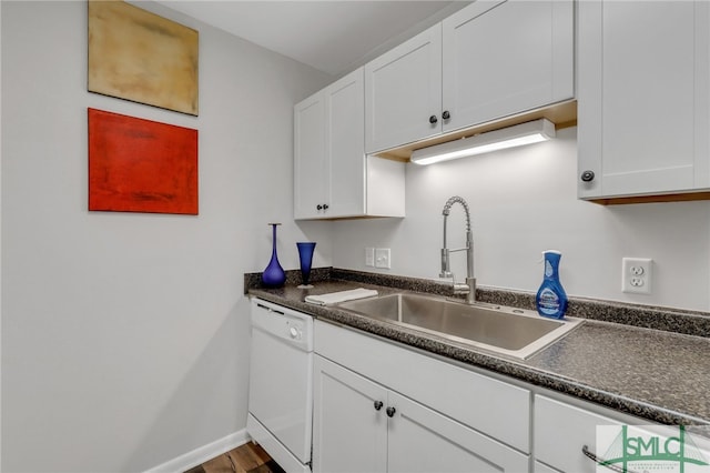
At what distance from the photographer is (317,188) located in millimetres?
2021

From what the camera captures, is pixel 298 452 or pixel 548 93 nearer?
pixel 548 93

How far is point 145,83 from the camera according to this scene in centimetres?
163

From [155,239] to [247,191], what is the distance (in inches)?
22.1

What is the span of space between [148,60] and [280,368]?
1.66 m

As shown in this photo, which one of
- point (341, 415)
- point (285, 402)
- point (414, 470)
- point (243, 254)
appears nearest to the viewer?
point (414, 470)

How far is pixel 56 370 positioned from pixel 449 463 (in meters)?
1.62

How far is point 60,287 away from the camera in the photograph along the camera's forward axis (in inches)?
56.3

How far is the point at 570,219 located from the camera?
132 cm

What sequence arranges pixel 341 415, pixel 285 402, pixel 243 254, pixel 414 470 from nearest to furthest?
pixel 414 470
pixel 341 415
pixel 285 402
pixel 243 254

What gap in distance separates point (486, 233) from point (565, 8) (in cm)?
89

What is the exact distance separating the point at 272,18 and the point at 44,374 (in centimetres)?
200

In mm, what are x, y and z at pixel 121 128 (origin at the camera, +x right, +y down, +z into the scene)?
(-1093, -506, 1560)

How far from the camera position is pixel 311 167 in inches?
81.5

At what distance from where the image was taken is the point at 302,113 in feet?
7.03

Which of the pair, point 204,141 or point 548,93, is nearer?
point 548,93

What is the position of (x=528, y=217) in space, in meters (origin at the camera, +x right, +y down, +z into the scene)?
(0.76, -0.08, 1.45)

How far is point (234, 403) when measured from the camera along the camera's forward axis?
1.95m

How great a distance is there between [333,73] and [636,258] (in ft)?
6.99

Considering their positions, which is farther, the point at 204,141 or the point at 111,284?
the point at 204,141

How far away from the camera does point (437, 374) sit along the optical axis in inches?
40.0

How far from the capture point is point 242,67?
1991 millimetres

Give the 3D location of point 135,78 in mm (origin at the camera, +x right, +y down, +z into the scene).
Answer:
(-1054, -761, 1603)
